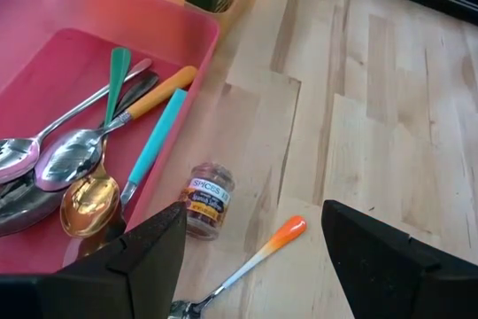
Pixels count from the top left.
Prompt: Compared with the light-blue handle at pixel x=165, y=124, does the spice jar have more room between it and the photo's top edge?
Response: Yes

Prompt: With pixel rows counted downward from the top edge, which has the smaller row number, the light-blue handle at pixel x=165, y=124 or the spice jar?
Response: The light-blue handle

